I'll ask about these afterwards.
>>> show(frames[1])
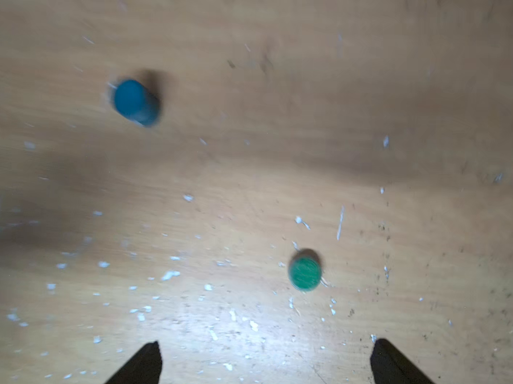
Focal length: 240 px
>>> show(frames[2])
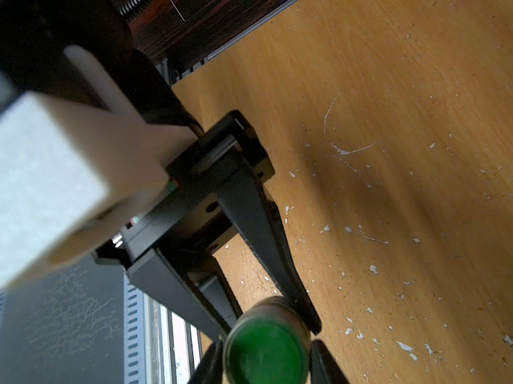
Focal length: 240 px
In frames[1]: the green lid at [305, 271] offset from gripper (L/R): Right: 4.2 centimeters
